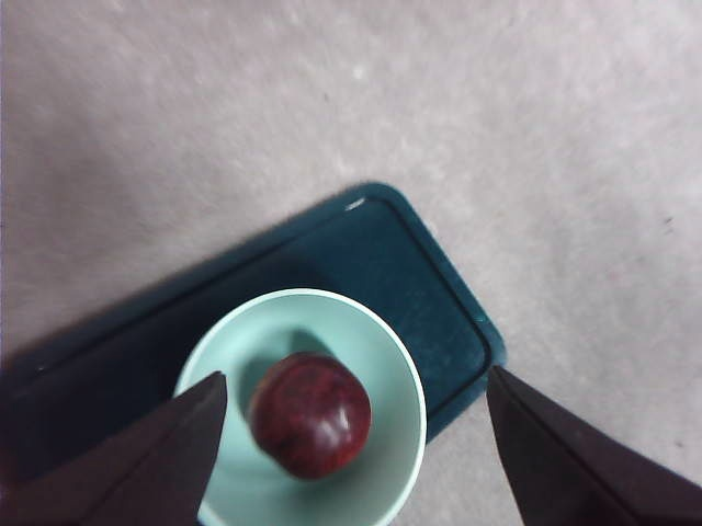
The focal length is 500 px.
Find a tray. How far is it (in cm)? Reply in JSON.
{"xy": [362, 246], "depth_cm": 33.6}
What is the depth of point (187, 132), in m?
0.326
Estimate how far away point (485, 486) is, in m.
0.315
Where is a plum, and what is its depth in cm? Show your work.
Location: (308, 406)
Opposite edges: (265, 375), (357, 454)
Size in the image = sqrt((357 - 265)^2 + (454 - 375)^2) = 121 px
Real size ≈ 6.1 cm
Distance = focal length * real size / size in the image = 500 * 6.1 / 121 = 25.2 cm
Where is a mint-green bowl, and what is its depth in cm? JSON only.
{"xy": [279, 323], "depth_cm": 27.9}
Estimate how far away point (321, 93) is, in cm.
37.3
